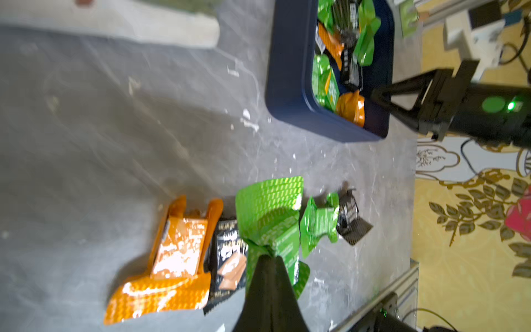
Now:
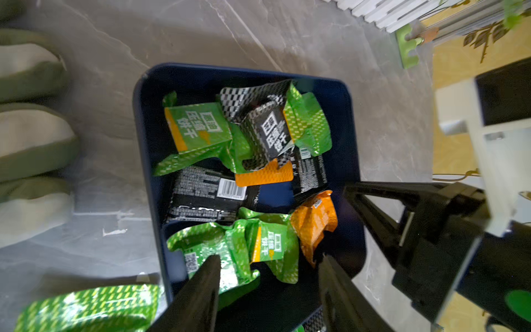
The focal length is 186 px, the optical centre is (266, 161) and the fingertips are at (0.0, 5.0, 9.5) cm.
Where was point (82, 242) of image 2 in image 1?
[217, 70]
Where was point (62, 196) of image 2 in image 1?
[217, 24]
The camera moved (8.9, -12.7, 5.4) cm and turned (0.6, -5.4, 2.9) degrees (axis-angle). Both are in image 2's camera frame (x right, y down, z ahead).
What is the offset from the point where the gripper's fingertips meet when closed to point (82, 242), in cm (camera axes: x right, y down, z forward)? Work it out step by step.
Same point in image 1: (217, 70)
Lens distortion: small
Without the rotation = (217, 70) rotated by (-0.6, 5.4, -2.9) degrees = (231, 76)
Shift in y = 76 - 242 = -166 px
Pixels from centre = 76 - 161 = -85 px
Depth = (focal length * move down - pixels from centre * move ahead) / shift = (186 * (-12.7) - (-85) * 5.4) / (-166) = (-2362.2 - (-459)) / (-166) = -1903.2 / (-166) = 11.5 cm
Right of the camera ~ -11.5 cm
Down from the camera ~ 4.7 cm
Offset = (right, down, depth) - fingertips = (-11.5, 4.7, 11.5) - (0.0, 5.0, 9.5) = (-11.5, -0.3, 2.0) cm
Between the fingers? no
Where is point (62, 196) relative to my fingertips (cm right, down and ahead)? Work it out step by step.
Same point in image 1: (217, 24)
Lens distortion: small
Without the rotation = (217, 24) rotated by (-0.6, 5.4, -2.9) degrees = (229, 32)
Shift in x = 229 - 62 = 167 px
Pixels from centre = 229 - 266 = -37 px
Depth = (focal length * move right - pixels from centre * move ahead) / shift = (186 * 8.9 - (-37) * 5.4) / 167 = (1655.4 - (-199.8)) / 167 = 1855.2 / 167 = 11.1 cm
Right of the camera ~ -12.3 cm
Down from the camera ~ 2.0 cm
Offset = (right, down, depth) - fingertips = (-12.3, 2.0, 11.1) - (0.0, 5.0, 9.5) = (-12.3, -3.0, 1.6) cm
Between the fingers? no
